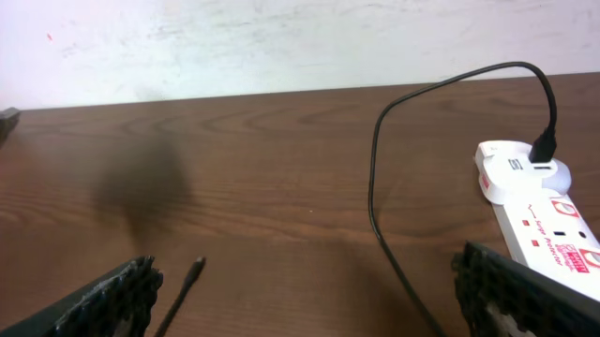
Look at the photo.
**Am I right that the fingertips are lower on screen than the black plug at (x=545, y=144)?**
Yes.

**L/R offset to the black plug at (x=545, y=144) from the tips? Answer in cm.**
I'd say 22.4 cm to the right.

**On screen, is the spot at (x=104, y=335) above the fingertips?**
No.

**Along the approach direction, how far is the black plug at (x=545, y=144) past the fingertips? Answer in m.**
Something like 0.188 m.

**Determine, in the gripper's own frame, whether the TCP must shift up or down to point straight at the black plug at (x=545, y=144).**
It's down in the gripper's frame.

